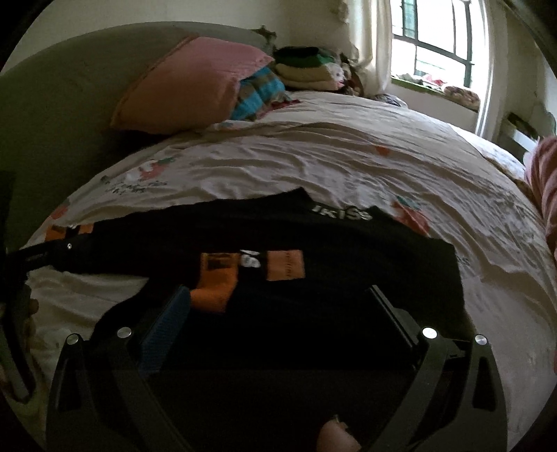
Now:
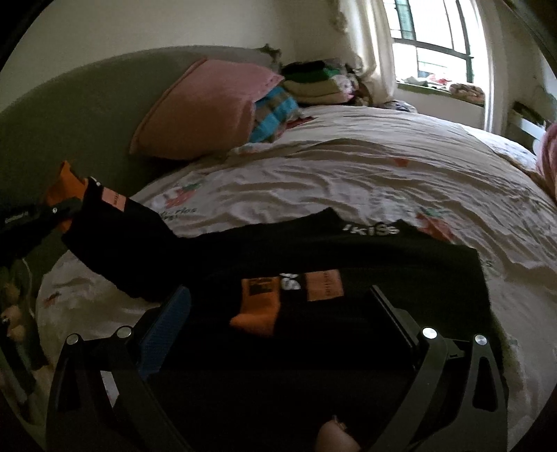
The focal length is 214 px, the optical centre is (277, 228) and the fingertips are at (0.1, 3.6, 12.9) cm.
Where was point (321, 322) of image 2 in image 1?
[277, 303]
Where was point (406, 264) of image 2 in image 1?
[376, 252]
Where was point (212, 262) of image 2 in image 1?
[175, 235]
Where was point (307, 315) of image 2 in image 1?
[264, 295]
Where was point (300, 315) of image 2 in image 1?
[256, 294]
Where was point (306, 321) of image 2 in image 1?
[261, 301]
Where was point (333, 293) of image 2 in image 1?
[294, 274]
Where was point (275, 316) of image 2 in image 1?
[229, 292]
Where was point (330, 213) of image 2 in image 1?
[301, 193]
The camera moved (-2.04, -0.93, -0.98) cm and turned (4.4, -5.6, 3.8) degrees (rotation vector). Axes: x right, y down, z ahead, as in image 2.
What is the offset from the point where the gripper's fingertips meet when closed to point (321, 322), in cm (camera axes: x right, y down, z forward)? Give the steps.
In image 1: (277, 303)
Lens distortion: too large to triangulate
Estimated depth ≈ 19.7 cm
Right of the camera ≈ 4.4 cm
Down from the camera ≈ 9.5 cm
Offset = (right, down, depth) - fingertips = (4.4, 9.5, 19.7) - (0.1, 3.6, 12.9) = (4.3, 5.9, 6.8) cm
Is that point where the fingertips would close? no
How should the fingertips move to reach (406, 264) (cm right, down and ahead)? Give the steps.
In image 1: (376, 252)
Lens distortion: too large to triangulate
Estimated depth ≈ 24.8 cm
Right of the camera ≈ 17.5 cm
Down from the camera ≈ 5.0 cm
Offset = (right, down, depth) - fingertips = (17.5, 5.0, 24.8) - (0.1, 3.6, 12.9) = (17.4, 1.4, 11.9) cm
Is that point where the fingertips would close? no
